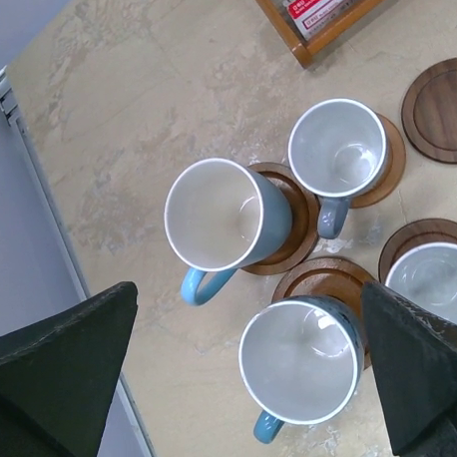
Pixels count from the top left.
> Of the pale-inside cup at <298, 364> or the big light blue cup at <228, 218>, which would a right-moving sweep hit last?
the pale-inside cup
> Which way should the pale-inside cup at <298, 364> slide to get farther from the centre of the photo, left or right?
right
